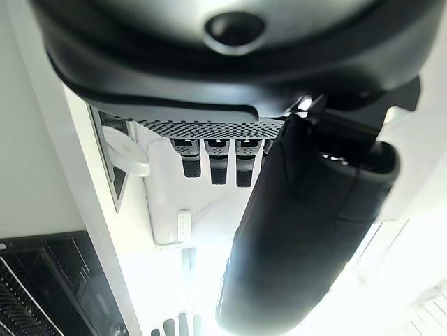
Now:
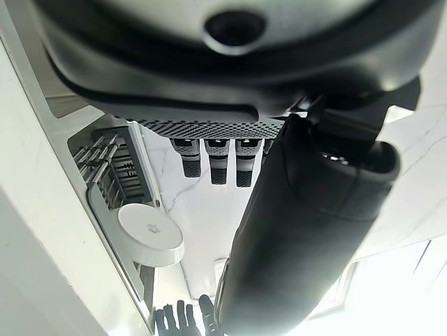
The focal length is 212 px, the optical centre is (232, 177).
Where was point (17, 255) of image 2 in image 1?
[40, 96]
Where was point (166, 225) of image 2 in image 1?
[135, 150]
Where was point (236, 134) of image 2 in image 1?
on the gripper
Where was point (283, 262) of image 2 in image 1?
on the gripper
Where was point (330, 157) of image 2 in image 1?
on the gripper
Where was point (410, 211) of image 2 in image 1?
hidden
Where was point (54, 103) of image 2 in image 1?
hidden
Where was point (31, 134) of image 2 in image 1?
hidden
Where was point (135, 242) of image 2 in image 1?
[108, 150]
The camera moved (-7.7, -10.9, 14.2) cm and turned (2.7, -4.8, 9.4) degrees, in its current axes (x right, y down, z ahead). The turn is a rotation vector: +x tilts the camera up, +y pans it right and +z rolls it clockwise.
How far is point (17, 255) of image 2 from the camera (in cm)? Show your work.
Same point in image 1: (40, 96)
Lens distortion: small
Without the rotation = (40, 96) rotated by (-2.7, 4.8, -9.4) degrees = (63, 141)
Shift in y = 141 - 255 = -114 px
Pixels from centre = 141 - 177 = -36 px
Depth = (focal length · move down - pixels from centre · move ahead) / shift = (212 · (-10.9) - (-36) · 14.2) / (-114) = (-2310.8 - (-511.2)) / (-114) = -1799.6 / (-114) = 15.8 cm
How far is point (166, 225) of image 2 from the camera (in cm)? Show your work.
Same point in image 1: (135, 150)
Lens distortion: small
Without the rotation = (135, 150) rotated by (-2.7, 4.8, -9.4) degrees = (154, 175)
Shift in y = 175 - 225 = -50 px
Pixels from centre = 175 - 177 = -2 px
Depth = (focal length · move down - pixels from centre · move ahead) / shift = (212 · (-10.9) - (-2) · 14.2) / (-50) = (-2310.8 - (-28.4)) / (-50) = -2282.4 / (-50) = 45.6 cm
